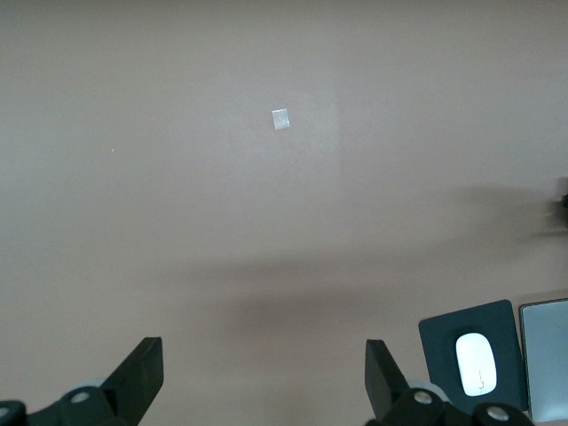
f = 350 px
How wide does the mouse seen at x=476, y=363 measure? In millimeters, please. A rough figure will do. Spell it out.
Answer: Sixty-one millimetres.
Compute the real length of the mouse seen at x=476, y=363. In millimeters, please. A rough figure will do. Spell it out.
Answer: One hundred eight millimetres.
What's the 3D distance the mouse seen at x=476, y=363 to the table seen at x=261, y=356? In millimeters, please. A rough figure will do. Spell it out.
Answer: Three hundred sixty-two millimetres.
How far into the scene is the table seen at x=261, y=356, counting from the camera? In millimeters, please. A rough figure will do. Spell it out.
Answer: Five hundred ninety-three millimetres.
